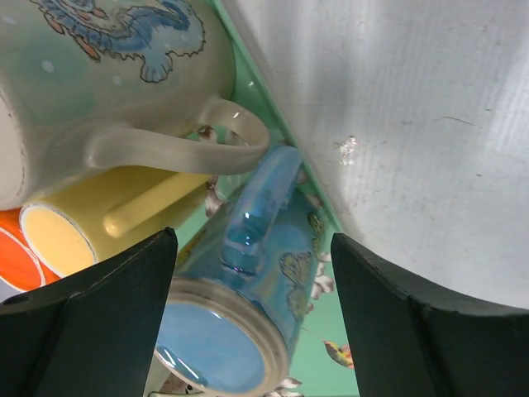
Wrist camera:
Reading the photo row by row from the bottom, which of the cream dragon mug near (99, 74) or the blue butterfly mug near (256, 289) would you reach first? The blue butterfly mug
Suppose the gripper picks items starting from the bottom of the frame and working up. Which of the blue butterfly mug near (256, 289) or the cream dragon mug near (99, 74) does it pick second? The cream dragon mug
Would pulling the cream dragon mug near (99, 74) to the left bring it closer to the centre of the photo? No
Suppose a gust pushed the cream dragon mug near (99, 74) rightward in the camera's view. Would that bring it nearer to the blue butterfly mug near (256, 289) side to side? Yes
